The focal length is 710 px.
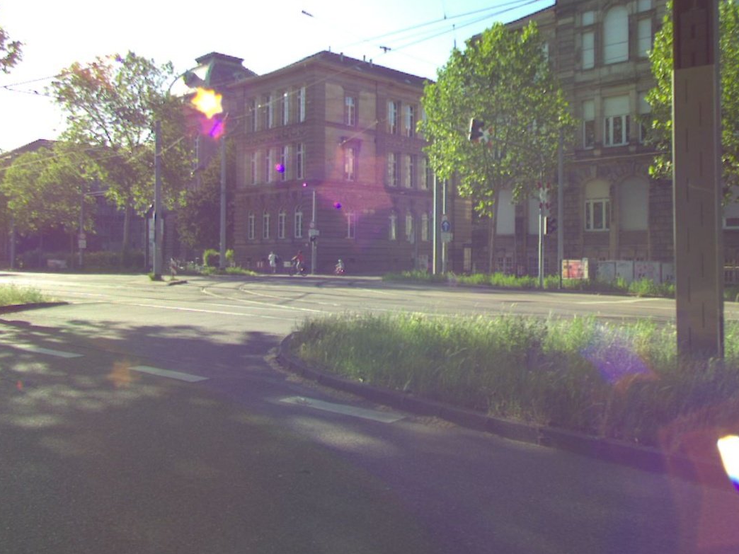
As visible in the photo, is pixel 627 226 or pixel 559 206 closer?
pixel 627 226

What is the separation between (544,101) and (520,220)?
390 inches

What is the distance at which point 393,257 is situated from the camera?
62.4 metres

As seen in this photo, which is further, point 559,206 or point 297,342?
point 559,206

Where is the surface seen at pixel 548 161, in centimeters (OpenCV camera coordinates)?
(941, -592, 3665)

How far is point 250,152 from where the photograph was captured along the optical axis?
203 feet

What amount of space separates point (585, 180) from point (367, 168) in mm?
24775

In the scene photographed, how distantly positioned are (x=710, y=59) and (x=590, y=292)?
2400 cm

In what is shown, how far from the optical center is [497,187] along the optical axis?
118ft

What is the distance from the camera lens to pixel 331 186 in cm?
5681

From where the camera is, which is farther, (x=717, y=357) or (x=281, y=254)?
(x=281, y=254)

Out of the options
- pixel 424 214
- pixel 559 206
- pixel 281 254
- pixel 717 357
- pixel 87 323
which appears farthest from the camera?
pixel 424 214

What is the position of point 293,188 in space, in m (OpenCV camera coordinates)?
(-6.14, -7.00, 56.96)

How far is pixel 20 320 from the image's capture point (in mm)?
16285

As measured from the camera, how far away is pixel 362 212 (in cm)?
5936

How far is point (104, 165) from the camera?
51.8 meters

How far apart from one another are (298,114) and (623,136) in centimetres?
2638

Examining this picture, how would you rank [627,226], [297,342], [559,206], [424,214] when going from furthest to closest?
1. [424,214]
2. [559,206]
3. [627,226]
4. [297,342]

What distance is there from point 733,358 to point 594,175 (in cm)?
3355

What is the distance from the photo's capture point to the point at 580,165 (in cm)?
3854

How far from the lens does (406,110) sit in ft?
210

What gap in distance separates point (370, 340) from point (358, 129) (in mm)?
51600

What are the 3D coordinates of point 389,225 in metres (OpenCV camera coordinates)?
(1.83, -4.50, 62.90)
